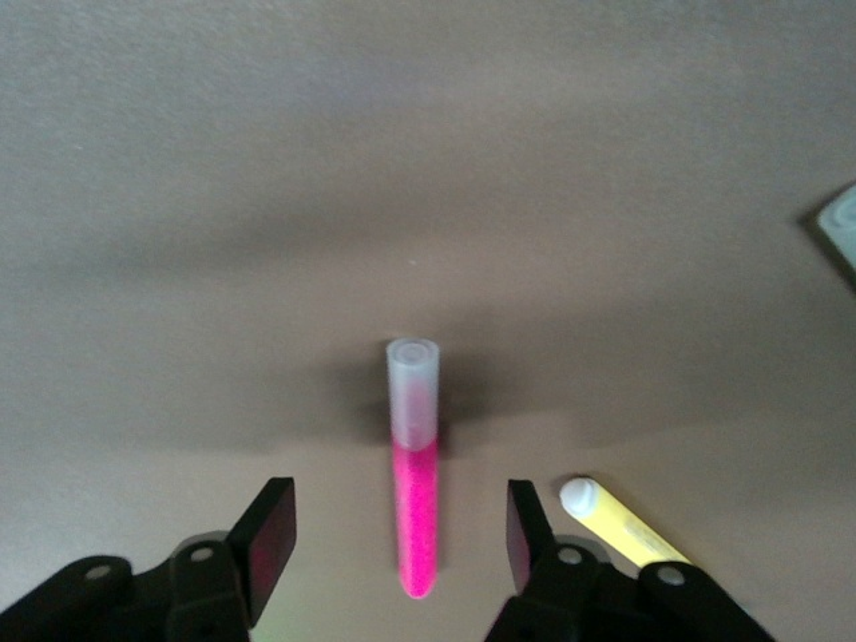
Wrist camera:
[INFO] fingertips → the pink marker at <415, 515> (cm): 3.1
